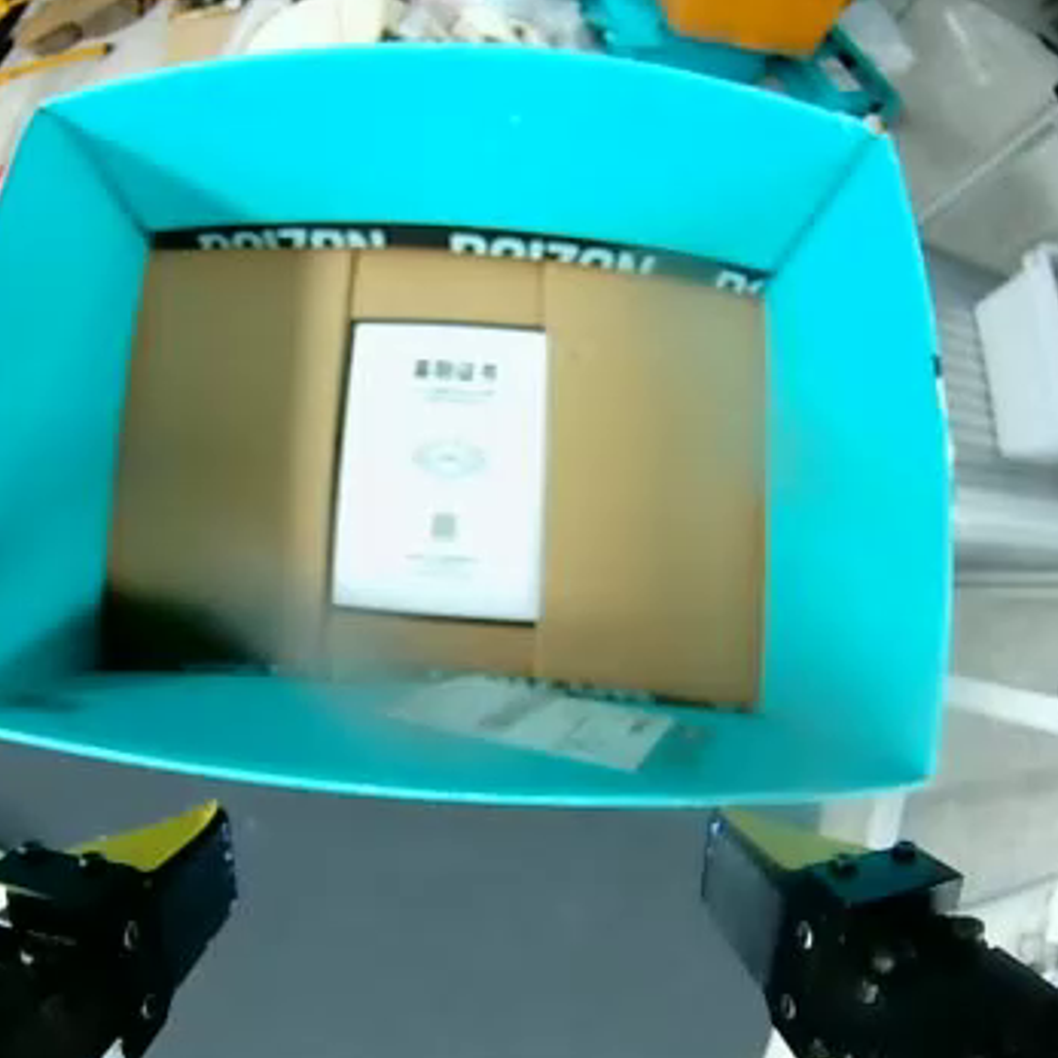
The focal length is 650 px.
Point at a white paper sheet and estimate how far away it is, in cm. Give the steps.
Pixel: (446, 468)
Edge pixels: (435, 616), (451, 323)
Size in pixels = √((451 - 435)² + (616 - 323)²) = 293 px
Actual size ≈ 16.5 cm
Depth = focal length × actual size / size in pixels = 650 × 16.5 / 293 = 36.6 cm
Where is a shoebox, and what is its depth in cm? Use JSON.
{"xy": [416, 742], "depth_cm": 23.5}
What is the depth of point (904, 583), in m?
0.22
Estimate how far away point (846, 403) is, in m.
0.26
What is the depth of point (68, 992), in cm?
5.1
